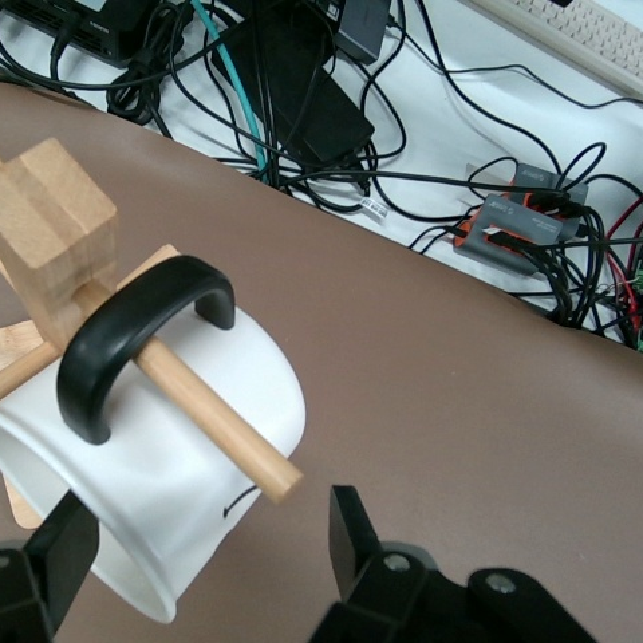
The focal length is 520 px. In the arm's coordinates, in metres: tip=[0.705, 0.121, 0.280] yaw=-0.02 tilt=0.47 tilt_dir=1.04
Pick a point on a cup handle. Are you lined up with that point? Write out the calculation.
Cup handle: at (182, 280)
Where the gripper would land: (212, 523)
Offset right in the picture ≈ -0.016 m
Offset up in the picture ≈ 0.065 m
Picture right, in the arm's axes = (cos(yaw), sin(yaw)) = (cos(-0.02), sin(-0.02)) = (1.000, -0.020)
Picture up, in the arm's axes = (-sin(yaw), cos(yaw)) = (0.020, 1.000)
Move = offset right × picture right + offset up × picture up = -0.016 × (1.000, -0.020) + 0.065 × (0.020, 1.000) = (-0.015, 0.065) m
New position = tip + move = (0.705, 0.121) + (-0.015, 0.065) = (0.690, 0.186) m
Length of the move = √((-0.015)² + 0.065²) = 0.067 m
Lined up (within 0.02 m)? 0.067 ≥ 0.02, so no
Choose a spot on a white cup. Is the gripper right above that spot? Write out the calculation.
White cup: at (162, 489)
Where the gripper would land: (212, 523)
Offset right in the picture ≈ -0.017 m
Offset up in the picture ≈ 0.010 m
Picture right, in the arm's axes = (cos(yaw), sin(yaw)) = (cos(-0.02), sin(-0.02)) = (1.000, -0.020)
Picture up, in the arm's axes = (-sin(yaw), cos(yaw)) = (0.020, 1.000)
Move = offset right × picture right + offset up × picture up = -0.017 × (1.000, -0.020) + 0.010 × (0.020, 1.000) = (-0.017, 0.010) m
New position = tip + move = (0.705, 0.121) + (-0.017, 0.010) = (0.688, 0.131) m
Length of the move = √((-0.017)² + 0.010²) = 0.01972 m
Lined up (within 0.02 m)? 0.01972 < 0.02, so yes
